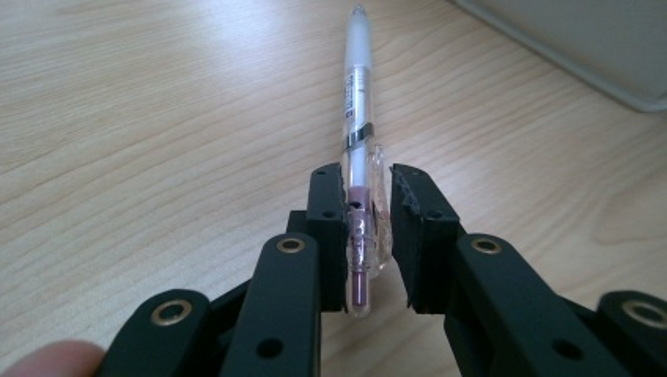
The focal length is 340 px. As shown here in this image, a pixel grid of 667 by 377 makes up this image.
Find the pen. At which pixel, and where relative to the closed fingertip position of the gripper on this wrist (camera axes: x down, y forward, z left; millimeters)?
(357, 95), offset (-41, 12, 1)

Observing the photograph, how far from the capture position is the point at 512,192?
0.136 metres

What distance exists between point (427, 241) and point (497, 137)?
98 mm

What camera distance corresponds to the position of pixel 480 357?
0.062m

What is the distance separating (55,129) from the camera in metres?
0.141

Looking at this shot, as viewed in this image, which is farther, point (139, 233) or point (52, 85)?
point (52, 85)

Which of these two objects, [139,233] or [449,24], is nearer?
[139,233]

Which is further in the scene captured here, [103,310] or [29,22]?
[29,22]

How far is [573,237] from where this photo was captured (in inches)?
5.03

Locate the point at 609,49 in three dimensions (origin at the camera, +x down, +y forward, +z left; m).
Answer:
(-0.062, 0.151, -0.124)

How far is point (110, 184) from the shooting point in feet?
0.427

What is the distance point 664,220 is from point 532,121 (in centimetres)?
6.2

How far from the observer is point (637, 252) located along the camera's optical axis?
12.6 cm

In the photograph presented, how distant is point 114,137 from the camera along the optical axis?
0.141m

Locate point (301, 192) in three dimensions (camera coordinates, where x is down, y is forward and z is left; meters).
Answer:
(0.002, 0.132, 0.012)

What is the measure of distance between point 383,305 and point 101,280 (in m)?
0.094

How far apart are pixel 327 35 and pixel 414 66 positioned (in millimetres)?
48

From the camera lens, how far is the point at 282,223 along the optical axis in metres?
0.125
